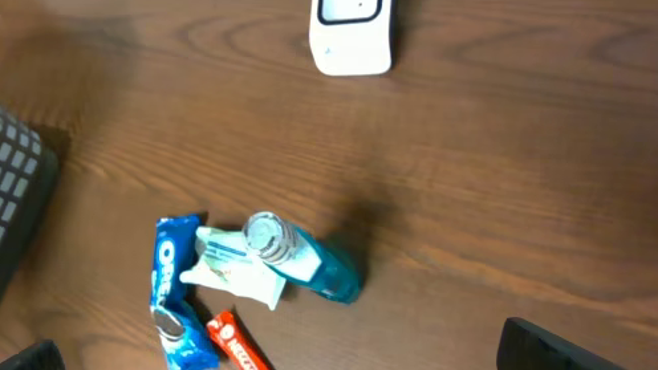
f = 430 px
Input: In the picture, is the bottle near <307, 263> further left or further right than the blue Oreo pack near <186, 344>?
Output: right
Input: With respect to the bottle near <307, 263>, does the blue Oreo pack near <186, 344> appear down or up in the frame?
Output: down
